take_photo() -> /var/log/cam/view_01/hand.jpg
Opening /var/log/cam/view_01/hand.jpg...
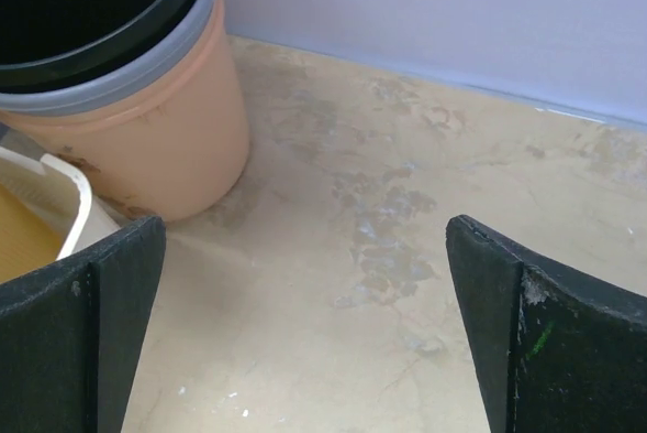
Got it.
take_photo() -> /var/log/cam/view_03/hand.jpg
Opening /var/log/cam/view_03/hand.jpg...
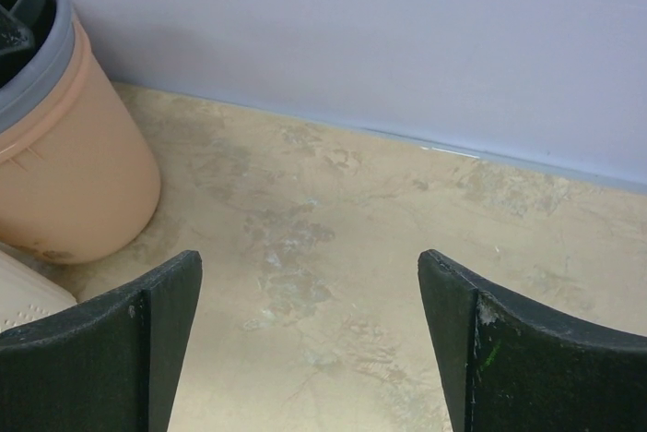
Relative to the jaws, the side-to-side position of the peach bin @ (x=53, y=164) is 234 mm left.
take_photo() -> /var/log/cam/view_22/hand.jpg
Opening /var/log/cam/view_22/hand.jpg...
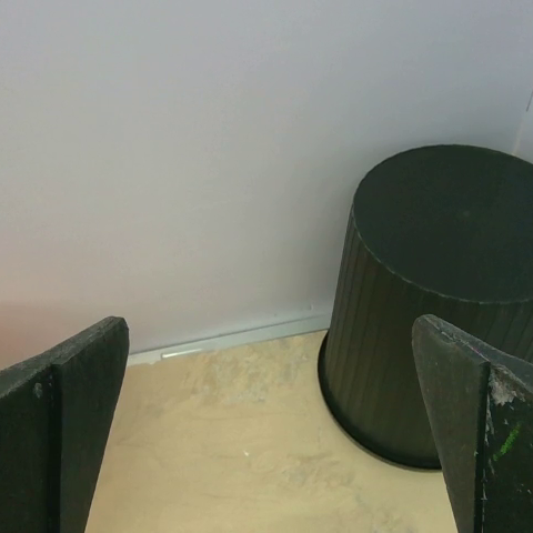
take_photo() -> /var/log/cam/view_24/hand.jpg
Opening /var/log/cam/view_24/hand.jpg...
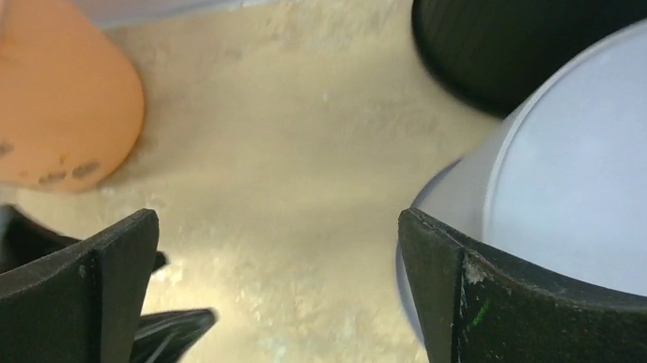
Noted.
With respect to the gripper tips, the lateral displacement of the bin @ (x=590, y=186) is 122 mm right.
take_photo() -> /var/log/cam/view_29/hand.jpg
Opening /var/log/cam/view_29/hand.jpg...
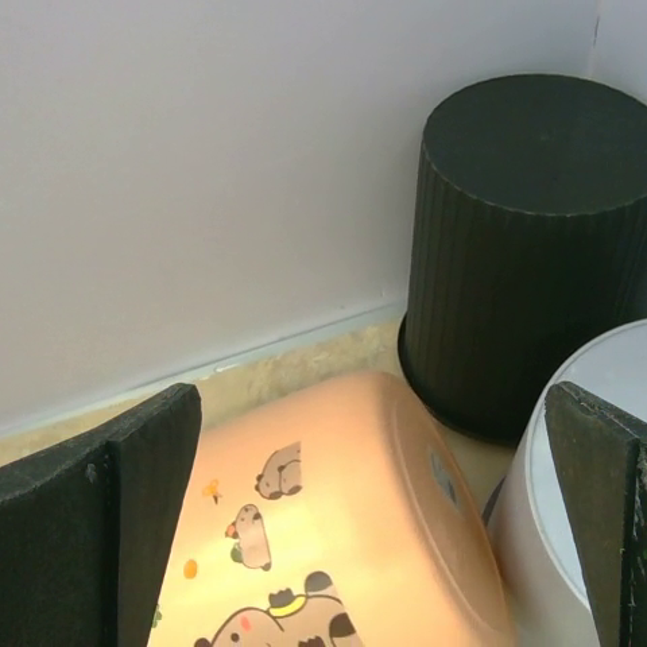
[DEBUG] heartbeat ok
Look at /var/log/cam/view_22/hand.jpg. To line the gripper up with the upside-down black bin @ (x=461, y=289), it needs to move 133 mm right.
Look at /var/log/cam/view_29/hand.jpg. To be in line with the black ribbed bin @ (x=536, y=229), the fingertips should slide 109 mm right.
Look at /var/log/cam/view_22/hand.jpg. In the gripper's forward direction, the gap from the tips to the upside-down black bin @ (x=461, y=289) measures 120 mm.
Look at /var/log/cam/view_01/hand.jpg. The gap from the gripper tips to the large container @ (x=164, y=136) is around 306 mm.
